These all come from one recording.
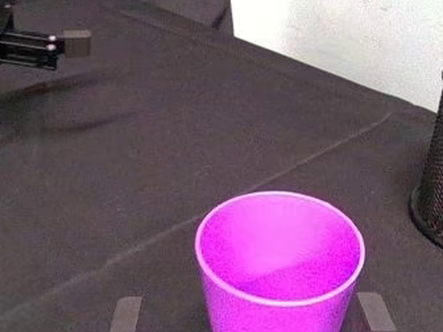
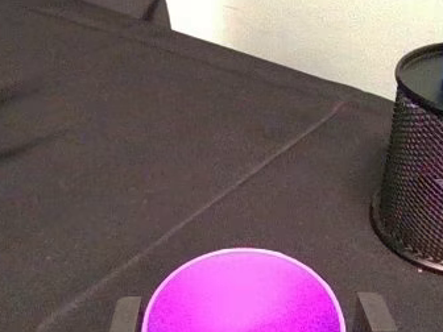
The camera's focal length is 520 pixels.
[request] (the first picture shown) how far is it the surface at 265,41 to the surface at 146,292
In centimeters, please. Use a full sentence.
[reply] The surface at 146,292 lies at a distance from the surface at 265,41 of about 84 centimeters.
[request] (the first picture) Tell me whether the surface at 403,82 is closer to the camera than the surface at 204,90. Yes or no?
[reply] No
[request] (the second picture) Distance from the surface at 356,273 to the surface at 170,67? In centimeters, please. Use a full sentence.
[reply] Taking depth into account, the surface at 170,67 and the surface at 356,273 are 30 centimeters apart.
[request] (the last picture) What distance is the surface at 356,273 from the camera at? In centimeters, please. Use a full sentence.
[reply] The distance from the camera to the surface at 356,273 is 29 centimeters.
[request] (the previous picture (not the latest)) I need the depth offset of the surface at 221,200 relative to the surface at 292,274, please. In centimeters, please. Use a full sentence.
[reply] From the viewpoint, the surface at 221,200 is farther than the surface at 292,274 by approximately 12 centimeters.
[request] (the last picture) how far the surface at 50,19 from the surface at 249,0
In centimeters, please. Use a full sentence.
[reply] The distance of the surface at 50,19 from the surface at 249,0 is about 36 centimeters.
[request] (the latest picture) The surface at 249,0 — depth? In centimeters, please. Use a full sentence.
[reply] By my estimate, the surface at 249,0 is 88 centimeters from the camera.
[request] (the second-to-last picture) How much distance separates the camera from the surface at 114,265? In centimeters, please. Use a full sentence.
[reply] The surface at 114,265 lies at roughly 31 centimeters from the camera.
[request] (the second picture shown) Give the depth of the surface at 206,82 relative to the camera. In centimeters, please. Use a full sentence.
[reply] The surface at 206,82 lies at roughly 49 centimeters from the camera.
